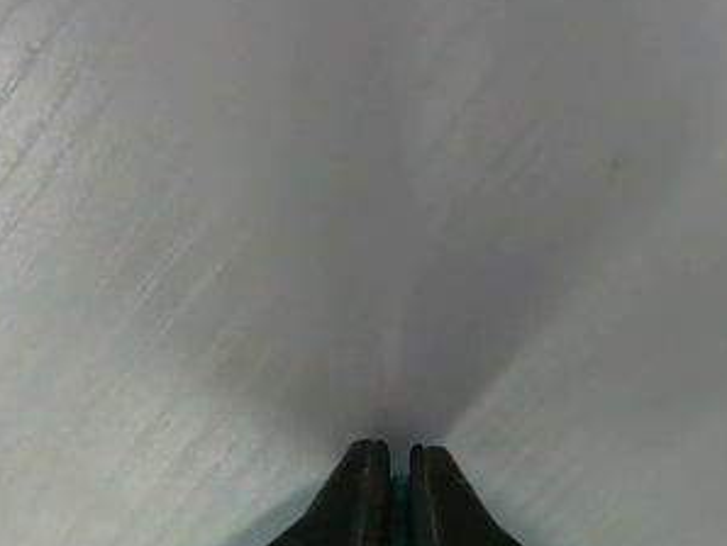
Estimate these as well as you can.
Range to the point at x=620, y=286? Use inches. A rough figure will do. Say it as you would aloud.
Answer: six inches
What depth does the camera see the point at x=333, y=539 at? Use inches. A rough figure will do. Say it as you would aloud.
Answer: four inches
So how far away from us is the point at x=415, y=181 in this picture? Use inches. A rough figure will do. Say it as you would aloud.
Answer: five inches
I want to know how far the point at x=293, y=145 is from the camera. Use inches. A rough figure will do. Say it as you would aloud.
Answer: five inches
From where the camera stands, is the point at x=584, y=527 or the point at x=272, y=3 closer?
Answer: the point at x=272, y=3
